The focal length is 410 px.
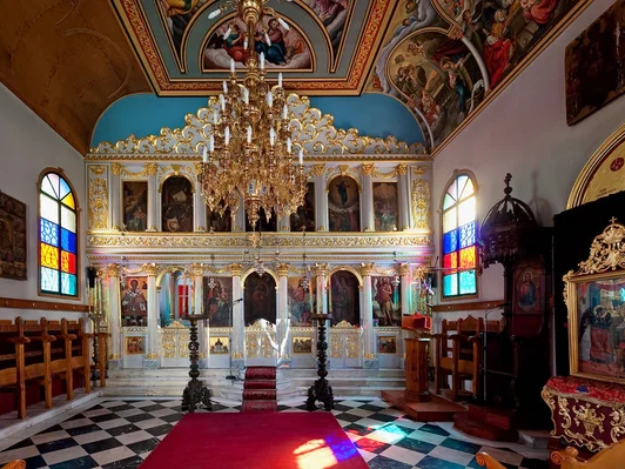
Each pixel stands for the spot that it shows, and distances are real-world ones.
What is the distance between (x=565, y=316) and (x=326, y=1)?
7297 millimetres

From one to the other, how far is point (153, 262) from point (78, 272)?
5.97 feet

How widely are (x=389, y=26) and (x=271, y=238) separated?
5.82 meters

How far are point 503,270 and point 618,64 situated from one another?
3737mm

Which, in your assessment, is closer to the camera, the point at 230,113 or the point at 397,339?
the point at 230,113

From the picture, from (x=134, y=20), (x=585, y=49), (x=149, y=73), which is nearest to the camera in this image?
(x=585, y=49)

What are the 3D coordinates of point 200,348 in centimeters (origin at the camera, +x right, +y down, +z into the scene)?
(-292, 297, 1086)

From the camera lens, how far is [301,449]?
498 centimetres

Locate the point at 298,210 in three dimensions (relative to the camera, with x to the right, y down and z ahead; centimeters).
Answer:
(-37, -66, 1161)

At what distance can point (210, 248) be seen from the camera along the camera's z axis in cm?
1118

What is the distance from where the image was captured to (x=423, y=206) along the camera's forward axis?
37.2ft

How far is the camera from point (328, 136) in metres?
11.5

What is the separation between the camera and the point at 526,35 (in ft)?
22.2

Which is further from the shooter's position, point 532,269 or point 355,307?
point 355,307

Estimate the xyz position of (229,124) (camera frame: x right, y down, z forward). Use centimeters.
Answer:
(-121, -162, 609)

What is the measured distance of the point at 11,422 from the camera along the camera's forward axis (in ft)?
22.1

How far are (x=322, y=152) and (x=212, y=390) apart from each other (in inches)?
264

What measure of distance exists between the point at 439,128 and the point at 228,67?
223 inches

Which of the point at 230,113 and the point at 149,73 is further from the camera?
the point at 149,73

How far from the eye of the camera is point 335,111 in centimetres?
1170

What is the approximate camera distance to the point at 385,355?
1094 centimetres

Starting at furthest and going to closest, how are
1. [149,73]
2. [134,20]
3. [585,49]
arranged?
[149,73] → [134,20] → [585,49]

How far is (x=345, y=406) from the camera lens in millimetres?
8413
